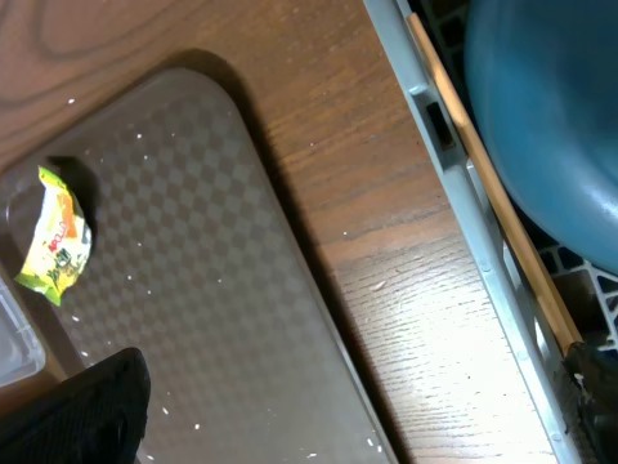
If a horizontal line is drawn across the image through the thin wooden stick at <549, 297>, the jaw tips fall below it.
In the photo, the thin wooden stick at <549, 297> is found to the right of the gripper.
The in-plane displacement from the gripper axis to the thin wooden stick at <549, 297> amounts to 93 mm right and 36 mm down.
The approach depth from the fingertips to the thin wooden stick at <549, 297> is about 90 mm.
